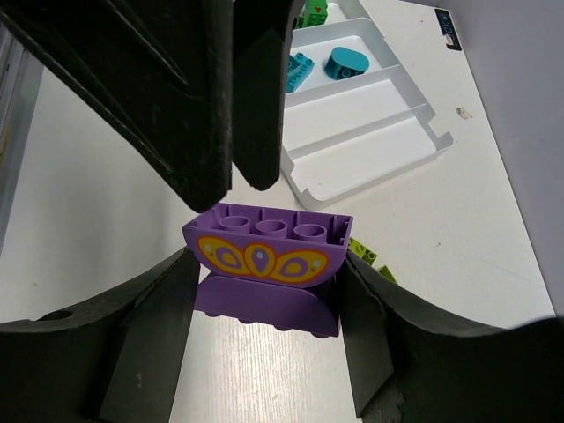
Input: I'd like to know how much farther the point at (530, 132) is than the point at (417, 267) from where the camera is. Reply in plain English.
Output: Something like 71 mm.
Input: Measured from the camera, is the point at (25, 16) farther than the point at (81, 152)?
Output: No
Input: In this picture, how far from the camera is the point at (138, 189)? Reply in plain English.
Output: Roughly 411 mm.
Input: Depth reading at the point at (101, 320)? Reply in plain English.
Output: Roughly 71 mm from the viewpoint.
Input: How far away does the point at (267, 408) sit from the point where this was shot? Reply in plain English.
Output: The point at (267, 408) sits about 358 mm away.
